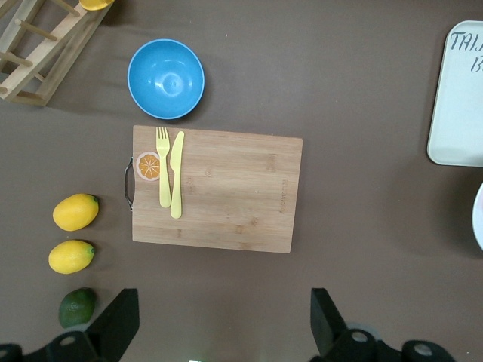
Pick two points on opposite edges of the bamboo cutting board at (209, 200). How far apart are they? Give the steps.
Real span ~ 23.5 cm
Edges: (206, 246), (216, 131)
Span in pixels = sqrt((216 - 206)**2 + (246 - 131)**2) = 115 px
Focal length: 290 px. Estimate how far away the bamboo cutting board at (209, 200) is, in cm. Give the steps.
Depth = focal length * real span / span in pixels = 290 * 23.5 / 115 = 59.3 cm
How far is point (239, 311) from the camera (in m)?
0.644
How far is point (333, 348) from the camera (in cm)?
10.0
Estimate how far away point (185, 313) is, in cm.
64.5
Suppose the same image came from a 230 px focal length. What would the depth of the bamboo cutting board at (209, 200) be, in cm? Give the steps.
Depth = focal length * real span / span in pixels = 230 * 23.5 / 115 = 47.0 cm
